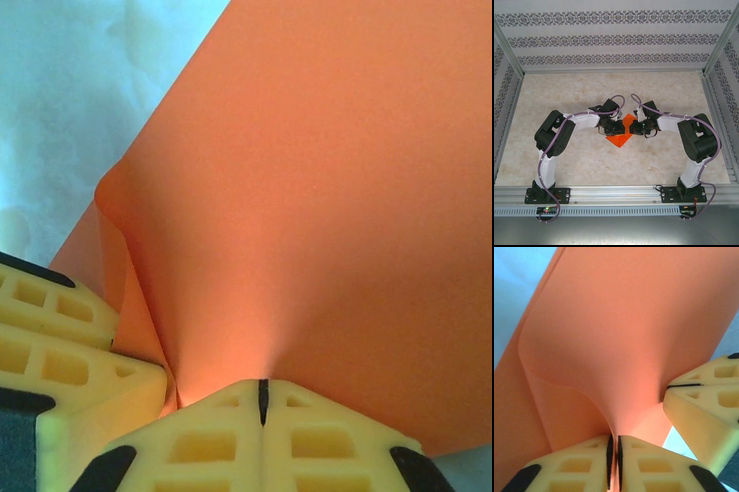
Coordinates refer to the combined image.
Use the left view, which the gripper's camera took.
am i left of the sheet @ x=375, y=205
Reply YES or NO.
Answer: YES
